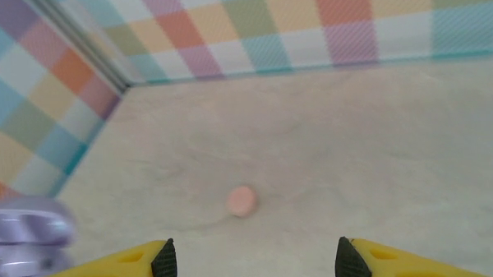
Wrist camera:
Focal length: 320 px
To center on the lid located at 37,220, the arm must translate left.
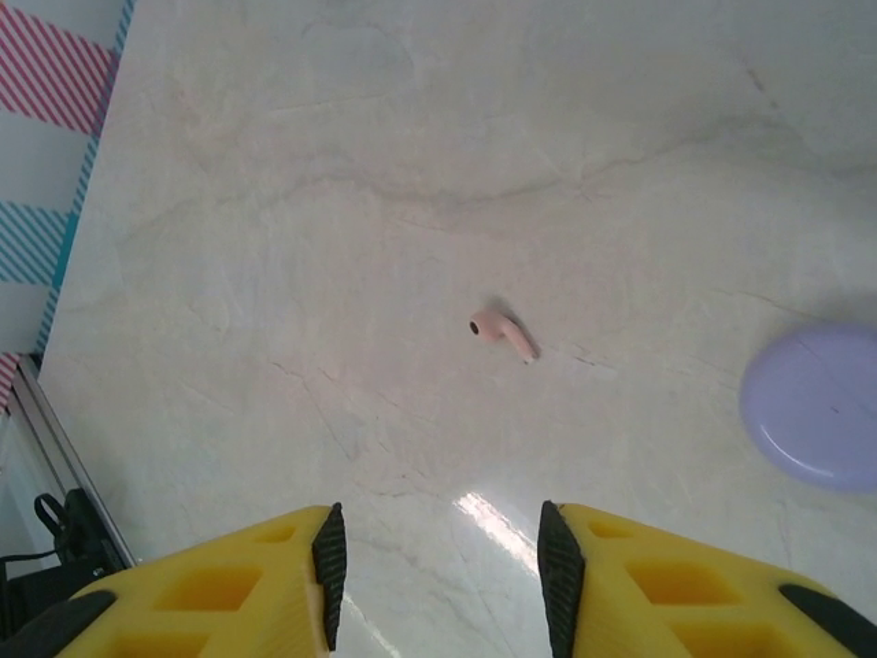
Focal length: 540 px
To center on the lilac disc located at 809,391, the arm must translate right.
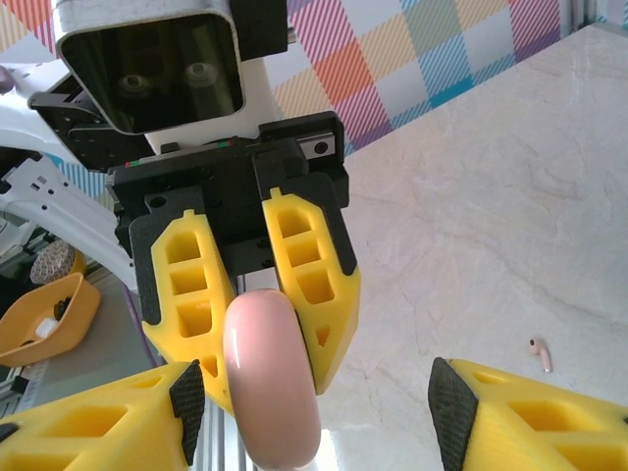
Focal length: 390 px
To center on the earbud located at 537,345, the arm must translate right.
